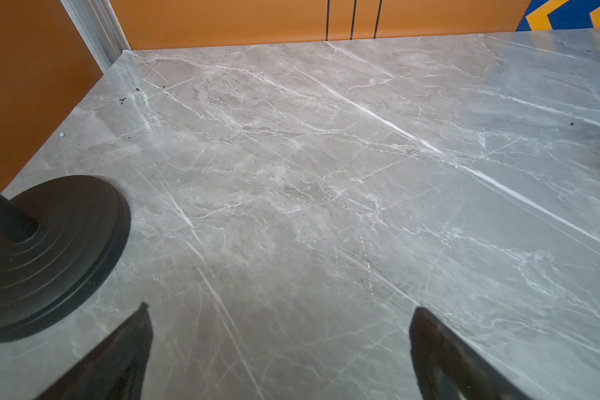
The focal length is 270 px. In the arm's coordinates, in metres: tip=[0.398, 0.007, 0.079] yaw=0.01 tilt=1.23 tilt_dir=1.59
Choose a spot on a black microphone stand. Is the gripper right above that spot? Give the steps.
Black microphone stand: at (31, 260)
Going straight down, the gripper lands at: (290, 361)
Offset right in the picture: about -0.166 m
Offset up in the picture: about 0.051 m
Picture right, in the arm's axes = (cos(yaw), sin(yaw)) = (cos(0.01), sin(0.01)) = (1.000, 0.010)
Picture up, in the arm's axes = (-sin(yaw), cos(yaw)) = (-0.010, 1.000)
Move = offset right * picture right + offset up * picture up = -0.166 * (1.000, 0.010) + 0.051 * (-0.010, 1.000) = (-0.167, 0.049) m
New position = tip + move = (0.398, 0.007) + (-0.167, 0.049) = (0.231, 0.056) m
Length of the move = sqrt((-0.167)^2 + 0.049^2) = 0.174 m
Lined up (within 0.02 m)? 0.174 >= 0.02, so no
